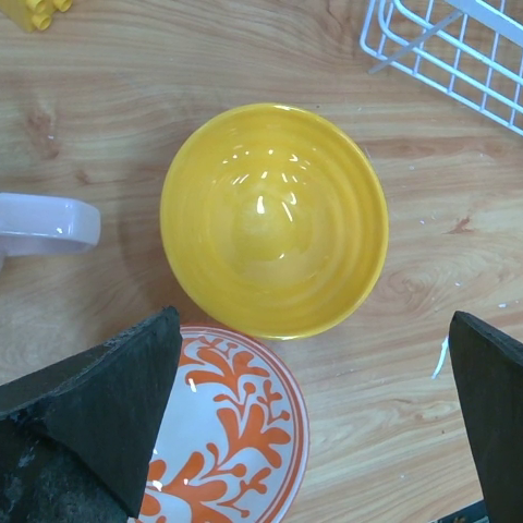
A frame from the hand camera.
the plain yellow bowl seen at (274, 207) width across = 124 mm.
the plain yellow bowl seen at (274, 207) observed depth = 281 mm.
